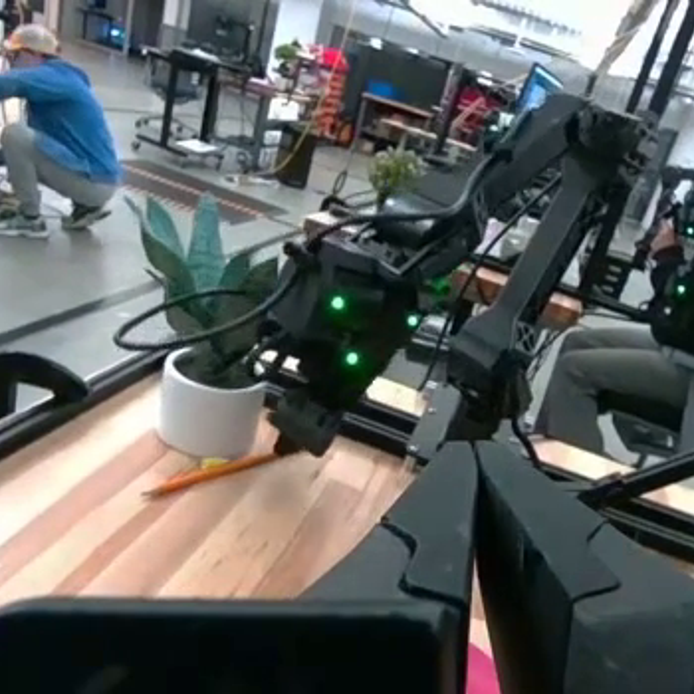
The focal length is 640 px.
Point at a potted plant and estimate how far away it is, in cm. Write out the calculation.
Position in the image: (387, 165)
Endpoints: (373, 185), (414, 153)
Size in pixels = √((414 − 373)² + (185 − 153)²) = 52 px
True size ≈ 16.0 cm
Distance = focal length × true size / size in pixels = 640 × 16.0 / 52 = 196.9 cm
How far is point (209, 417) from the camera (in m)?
0.62
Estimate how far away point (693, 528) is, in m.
0.74
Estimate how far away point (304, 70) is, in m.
4.87
